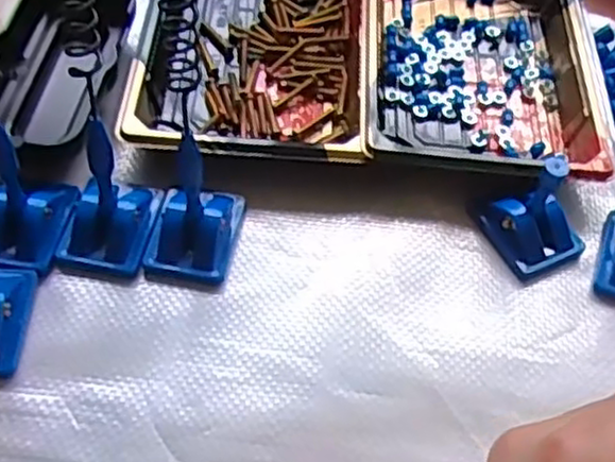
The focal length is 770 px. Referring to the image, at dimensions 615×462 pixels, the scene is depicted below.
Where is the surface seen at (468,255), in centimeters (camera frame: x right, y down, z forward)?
(6.9, 1.0, 32.9)

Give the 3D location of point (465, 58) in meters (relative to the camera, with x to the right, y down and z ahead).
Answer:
(0.082, -0.089, 0.396)

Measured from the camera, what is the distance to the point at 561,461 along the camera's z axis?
197mm

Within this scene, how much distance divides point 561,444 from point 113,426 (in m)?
0.16

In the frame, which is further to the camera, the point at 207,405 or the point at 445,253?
the point at 445,253

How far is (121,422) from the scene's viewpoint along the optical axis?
0.914 feet

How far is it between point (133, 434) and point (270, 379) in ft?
0.17

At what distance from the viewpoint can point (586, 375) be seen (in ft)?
0.98

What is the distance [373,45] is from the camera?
0.37 meters

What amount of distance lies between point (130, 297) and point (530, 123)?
207 millimetres

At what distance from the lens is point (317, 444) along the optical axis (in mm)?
275

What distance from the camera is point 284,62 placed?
0.39 meters

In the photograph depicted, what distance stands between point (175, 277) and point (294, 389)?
0.229 feet

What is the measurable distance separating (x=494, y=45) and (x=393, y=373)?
0.20m

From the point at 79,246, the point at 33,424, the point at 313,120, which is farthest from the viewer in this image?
the point at 313,120

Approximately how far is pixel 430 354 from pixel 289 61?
17.3 centimetres

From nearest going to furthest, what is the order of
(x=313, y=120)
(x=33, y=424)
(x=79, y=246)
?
(x=33, y=424), (x=79, y=246), (x=313, y=120)

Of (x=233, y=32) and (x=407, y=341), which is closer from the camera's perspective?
(x=407, y=341)

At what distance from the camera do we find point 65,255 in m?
0.31

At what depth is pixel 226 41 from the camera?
1.299 ft

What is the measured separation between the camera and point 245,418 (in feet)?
0.92

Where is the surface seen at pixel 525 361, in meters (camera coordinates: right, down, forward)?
(0.085, 0.051, 0.298)
